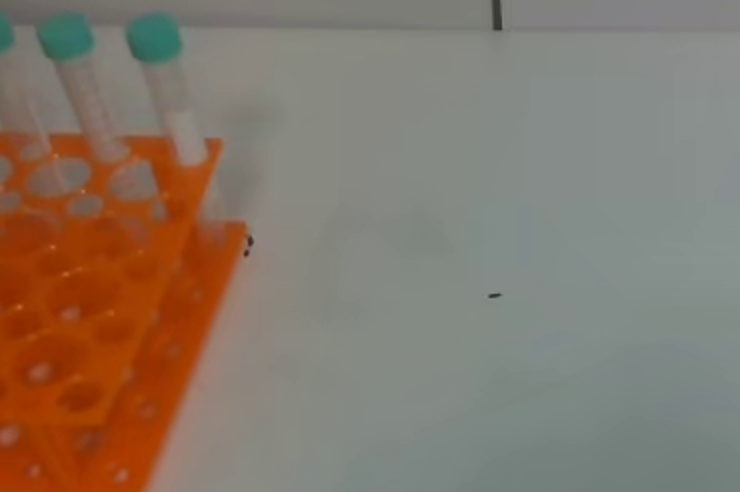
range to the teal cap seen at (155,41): 49.7 cm.
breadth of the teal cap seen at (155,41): 2.1 cm.
